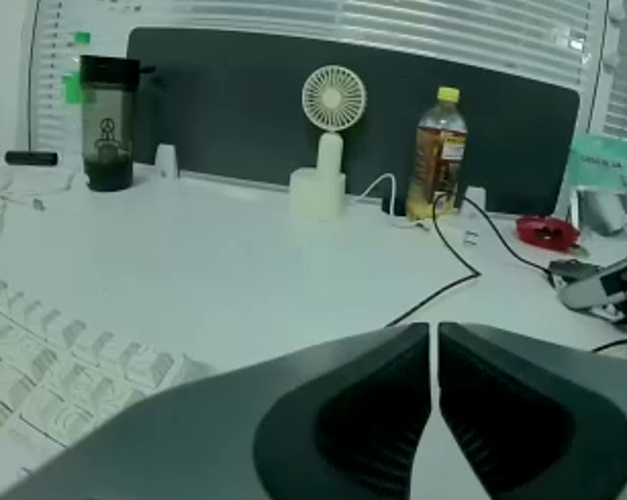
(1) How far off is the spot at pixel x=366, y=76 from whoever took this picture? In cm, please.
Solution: 41.1 centimeters
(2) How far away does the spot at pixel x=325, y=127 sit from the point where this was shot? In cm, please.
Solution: 41.1 centimeters
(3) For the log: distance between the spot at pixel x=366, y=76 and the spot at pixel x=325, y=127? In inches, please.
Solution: 4.2 inches
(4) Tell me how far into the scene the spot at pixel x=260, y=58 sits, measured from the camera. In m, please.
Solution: 0.437 meters
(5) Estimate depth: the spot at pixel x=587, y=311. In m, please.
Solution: 0.229 meters
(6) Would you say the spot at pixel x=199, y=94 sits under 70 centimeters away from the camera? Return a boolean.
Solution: true
